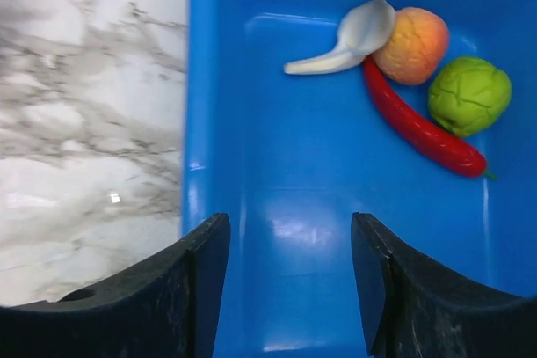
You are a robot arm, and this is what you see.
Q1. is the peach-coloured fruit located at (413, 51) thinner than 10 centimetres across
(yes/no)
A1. Yes.

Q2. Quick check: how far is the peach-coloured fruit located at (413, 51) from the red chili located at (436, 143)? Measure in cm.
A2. Approx. 8.4 centimetres.

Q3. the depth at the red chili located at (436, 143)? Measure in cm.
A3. Approx. 34.3 centimetres.

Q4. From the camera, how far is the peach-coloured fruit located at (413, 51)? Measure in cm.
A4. Approx. 32.0 centimetres.

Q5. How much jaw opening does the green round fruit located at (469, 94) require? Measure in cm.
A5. Approx. 6.3 centimetres.

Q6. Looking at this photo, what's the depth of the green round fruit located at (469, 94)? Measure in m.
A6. Approx. 0.320 metres.

